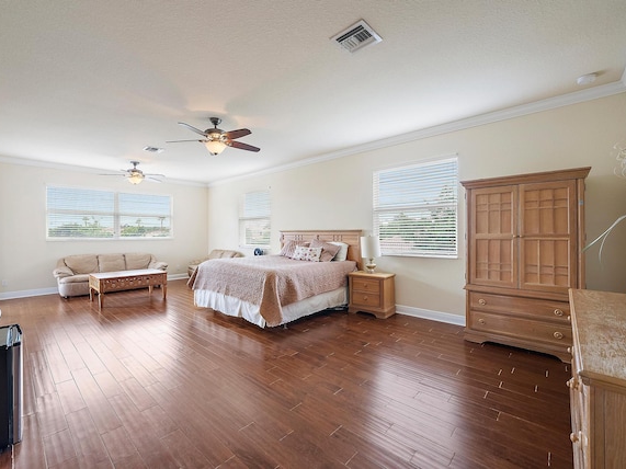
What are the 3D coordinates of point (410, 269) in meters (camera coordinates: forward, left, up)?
(4.33, -1.44, -0.52)

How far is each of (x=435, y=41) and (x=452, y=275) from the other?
2835mm

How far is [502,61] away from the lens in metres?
2.54

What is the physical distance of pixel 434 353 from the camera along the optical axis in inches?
118

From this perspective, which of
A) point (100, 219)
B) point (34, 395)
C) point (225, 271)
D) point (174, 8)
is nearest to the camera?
point (174, 8)

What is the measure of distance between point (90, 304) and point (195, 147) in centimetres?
337

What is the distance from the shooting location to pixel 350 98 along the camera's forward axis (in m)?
3.12

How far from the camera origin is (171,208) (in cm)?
755

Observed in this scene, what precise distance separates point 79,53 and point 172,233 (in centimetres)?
588

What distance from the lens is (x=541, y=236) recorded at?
2.93 m

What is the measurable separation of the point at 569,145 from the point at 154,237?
8.05 meters

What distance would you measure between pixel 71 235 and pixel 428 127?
7.30 metres

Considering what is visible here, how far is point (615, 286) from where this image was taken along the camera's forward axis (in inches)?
118

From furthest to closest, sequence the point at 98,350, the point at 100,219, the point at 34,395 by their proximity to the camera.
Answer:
the point at 100,219 > the point at 98,350 > the point at 34,395

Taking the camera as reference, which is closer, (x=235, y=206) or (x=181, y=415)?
(x=181, y=415)

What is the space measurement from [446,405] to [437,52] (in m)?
2.72

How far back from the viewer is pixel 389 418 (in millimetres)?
1954

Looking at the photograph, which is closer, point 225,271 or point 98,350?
point 98,350

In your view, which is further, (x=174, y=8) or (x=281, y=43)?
(x=281, y=43)

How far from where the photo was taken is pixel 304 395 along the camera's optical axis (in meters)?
2.21

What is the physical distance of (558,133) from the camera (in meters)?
3.29

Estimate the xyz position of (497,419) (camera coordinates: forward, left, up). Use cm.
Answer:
(196, -122, -123)

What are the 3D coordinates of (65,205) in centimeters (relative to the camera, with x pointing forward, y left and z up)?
(590, 534, 62)
